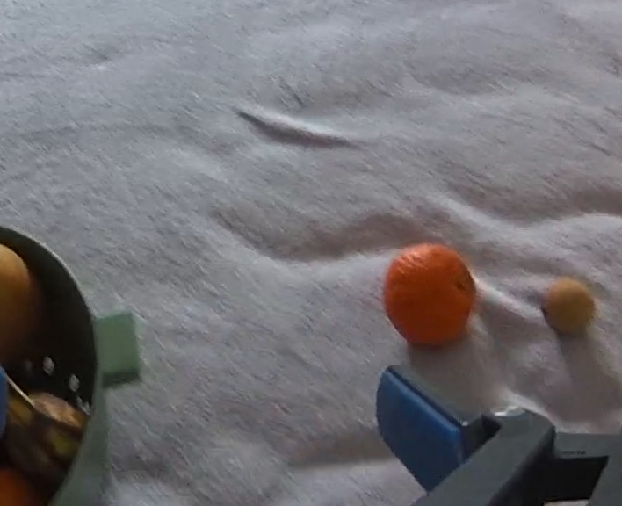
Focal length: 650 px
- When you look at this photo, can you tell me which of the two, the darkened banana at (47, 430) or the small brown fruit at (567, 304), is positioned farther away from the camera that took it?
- The small brown fruit
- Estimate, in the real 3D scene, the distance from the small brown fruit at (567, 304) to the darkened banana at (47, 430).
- 9.2 inches
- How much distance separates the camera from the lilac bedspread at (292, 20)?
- 19.6 inches
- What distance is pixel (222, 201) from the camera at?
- 15.0 inches
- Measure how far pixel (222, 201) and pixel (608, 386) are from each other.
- 9.2 inches
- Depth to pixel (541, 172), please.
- 14.6 inches
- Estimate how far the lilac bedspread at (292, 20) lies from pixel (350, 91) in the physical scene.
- 4.2 inches
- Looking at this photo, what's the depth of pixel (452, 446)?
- 4.3 inches
